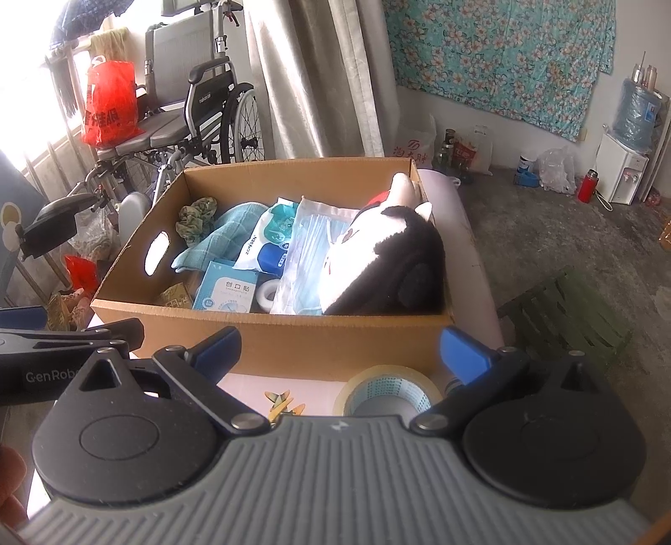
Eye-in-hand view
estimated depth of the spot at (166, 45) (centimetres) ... 103.4
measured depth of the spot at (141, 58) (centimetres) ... 123.7
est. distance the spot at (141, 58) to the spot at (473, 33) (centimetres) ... 173.2
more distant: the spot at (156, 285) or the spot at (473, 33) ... spot at (473, 33)
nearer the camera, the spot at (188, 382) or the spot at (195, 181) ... spot at (188, 382)
